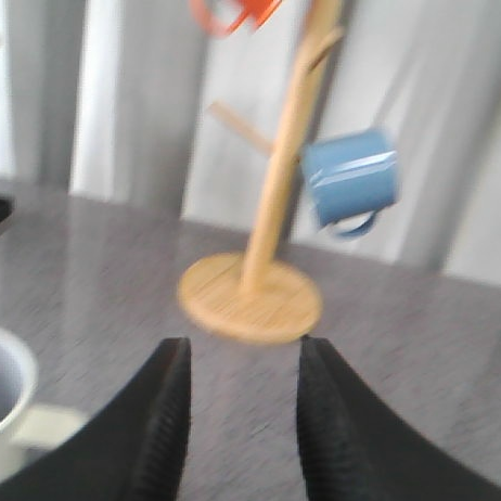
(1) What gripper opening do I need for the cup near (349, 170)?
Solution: roughly 7.2cm
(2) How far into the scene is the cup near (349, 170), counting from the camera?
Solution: roughly 41.9cm
